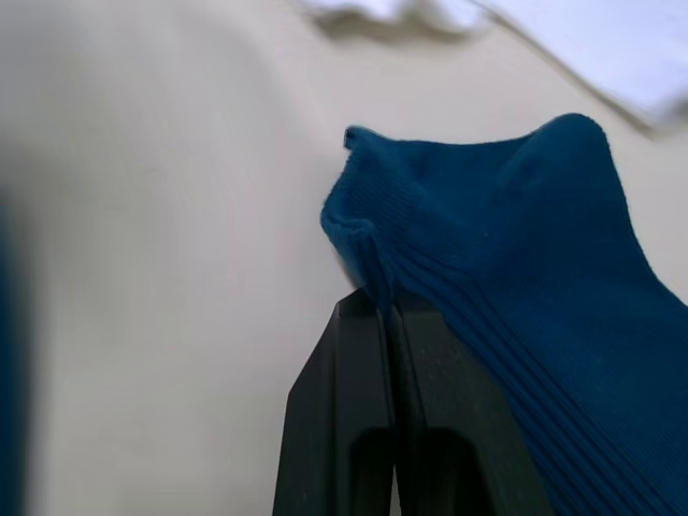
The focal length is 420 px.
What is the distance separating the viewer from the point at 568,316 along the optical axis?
100 millimetres

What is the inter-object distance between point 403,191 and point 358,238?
0.03 metres

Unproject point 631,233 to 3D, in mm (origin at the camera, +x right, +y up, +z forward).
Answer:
(79, 7, 114)

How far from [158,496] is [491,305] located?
0.08 metres

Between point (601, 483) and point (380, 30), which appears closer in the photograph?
point (601, 483)

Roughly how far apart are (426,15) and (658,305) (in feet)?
0.44

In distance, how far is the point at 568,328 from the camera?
3.86 inches

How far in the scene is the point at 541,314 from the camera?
9.9 centimetres

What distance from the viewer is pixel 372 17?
0.16m

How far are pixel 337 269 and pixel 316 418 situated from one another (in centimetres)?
4.7

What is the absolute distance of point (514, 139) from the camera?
0.429ft

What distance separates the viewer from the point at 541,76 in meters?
0.16

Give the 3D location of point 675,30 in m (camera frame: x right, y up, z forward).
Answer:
(0.141, 0.096, 0.175)

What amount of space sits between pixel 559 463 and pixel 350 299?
51mm

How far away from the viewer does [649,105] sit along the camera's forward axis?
0.501ft

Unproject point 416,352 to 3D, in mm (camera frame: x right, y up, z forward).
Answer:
(12, -15, 67)

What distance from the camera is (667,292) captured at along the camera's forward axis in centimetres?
10.7

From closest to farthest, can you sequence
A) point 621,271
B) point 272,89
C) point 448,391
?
point 448,391 → point 621,271 → point 272,89

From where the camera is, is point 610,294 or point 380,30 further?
point 380,30

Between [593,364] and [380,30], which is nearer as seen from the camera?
[593,364]

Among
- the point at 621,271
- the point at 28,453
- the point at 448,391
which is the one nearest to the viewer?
the point at 448,391

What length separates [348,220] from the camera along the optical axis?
0.340 ft
